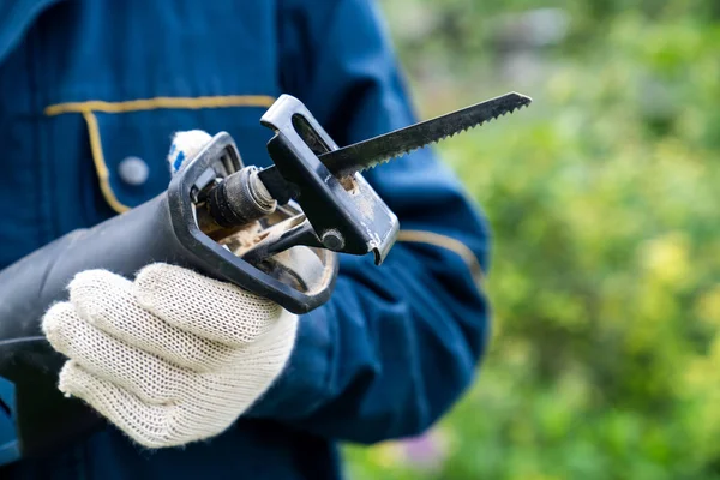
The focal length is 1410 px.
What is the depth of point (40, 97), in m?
0.785
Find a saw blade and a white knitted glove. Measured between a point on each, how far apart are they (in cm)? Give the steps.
Saw blade: pixel (418, 136), depth ≈ 65.1 cm
White knitted glove: pixel (167, 351), depth ≈ 69.7 cm
Difference in the image plane ≈ 15.9 cm
Depth difference = 69.7 − 65.1 = 4.6 cm
Distance = √(difference in the image plane² + depth difference²) = √(15.9² + 4.6²) = 16.6 cm
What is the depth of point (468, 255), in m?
0.905
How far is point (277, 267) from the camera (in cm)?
70.4
